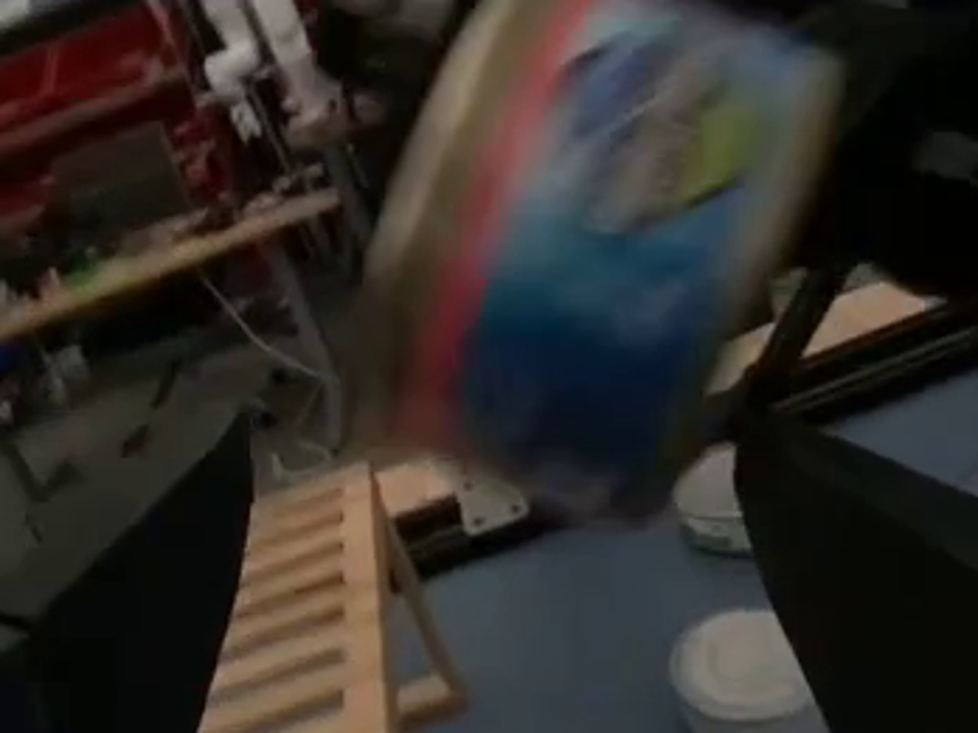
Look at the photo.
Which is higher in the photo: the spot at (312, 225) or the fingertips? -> the spot at (312, 225)
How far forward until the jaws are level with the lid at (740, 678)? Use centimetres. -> 27.3 centimetres
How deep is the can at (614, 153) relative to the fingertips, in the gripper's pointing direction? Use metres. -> 0.019 metres
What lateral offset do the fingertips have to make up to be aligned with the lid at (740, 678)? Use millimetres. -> right by 145 millimetres
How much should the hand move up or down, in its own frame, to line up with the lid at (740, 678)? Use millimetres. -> down by 286 millimetres
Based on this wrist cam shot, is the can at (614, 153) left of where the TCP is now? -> no
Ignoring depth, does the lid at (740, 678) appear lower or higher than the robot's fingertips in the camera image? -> lower
